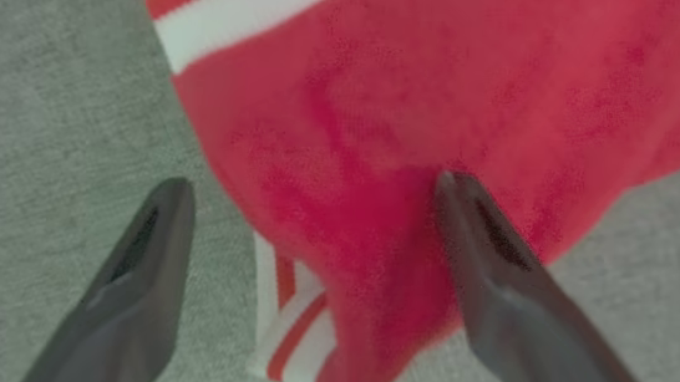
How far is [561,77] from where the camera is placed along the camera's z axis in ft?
0.381

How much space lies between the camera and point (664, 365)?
0.157 m

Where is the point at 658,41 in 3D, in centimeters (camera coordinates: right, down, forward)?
(6.1, -2.9, 11.7)

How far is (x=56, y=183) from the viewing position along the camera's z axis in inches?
5.11

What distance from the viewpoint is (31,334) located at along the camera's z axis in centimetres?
14.4

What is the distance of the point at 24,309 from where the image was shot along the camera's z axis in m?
0.141

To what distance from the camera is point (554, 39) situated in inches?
4.42

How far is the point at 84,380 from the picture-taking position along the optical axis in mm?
70

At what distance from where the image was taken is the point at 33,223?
13.3 centimetres

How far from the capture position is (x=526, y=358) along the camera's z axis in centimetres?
7.7

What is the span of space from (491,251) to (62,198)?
0.302 ft

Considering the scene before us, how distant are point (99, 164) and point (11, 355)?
54mm

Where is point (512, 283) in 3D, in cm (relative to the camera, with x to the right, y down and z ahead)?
(2.2, 1.2, 8.1)

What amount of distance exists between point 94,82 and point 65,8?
0.63 inches

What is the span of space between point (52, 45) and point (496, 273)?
0.096 metres

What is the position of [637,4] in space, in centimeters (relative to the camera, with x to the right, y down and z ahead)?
(5.6, -3.6, 11.4)
